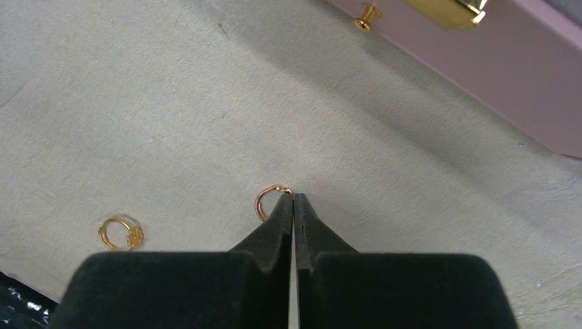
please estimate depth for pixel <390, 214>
0.153 meters
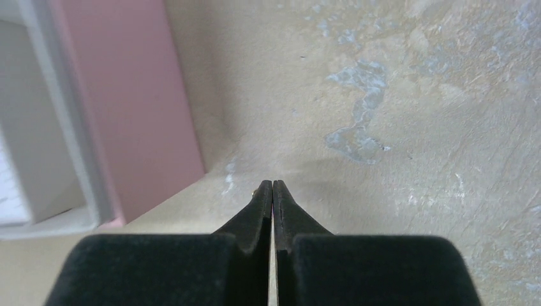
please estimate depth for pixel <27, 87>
0.134 meters
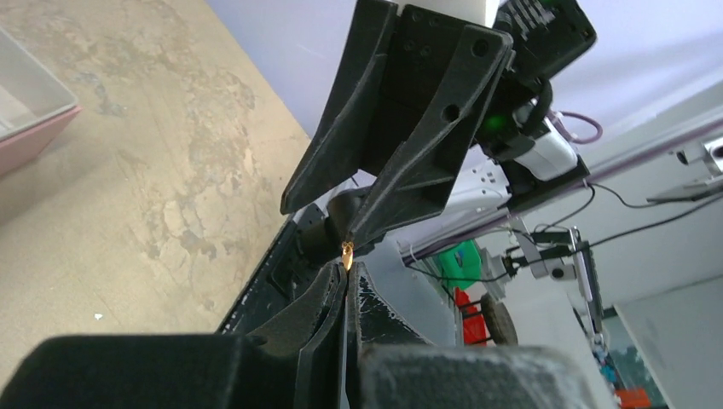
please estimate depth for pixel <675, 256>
2.397 meters
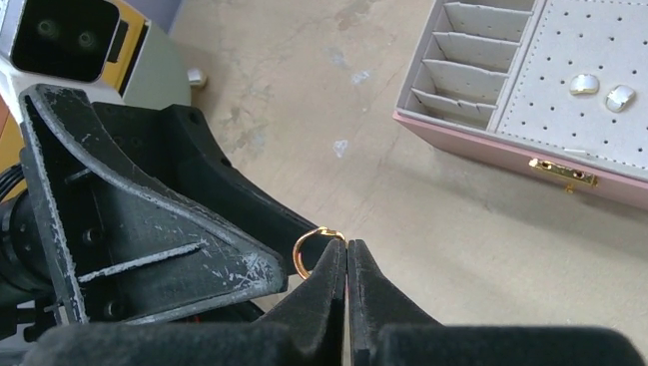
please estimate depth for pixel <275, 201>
0.206 meters
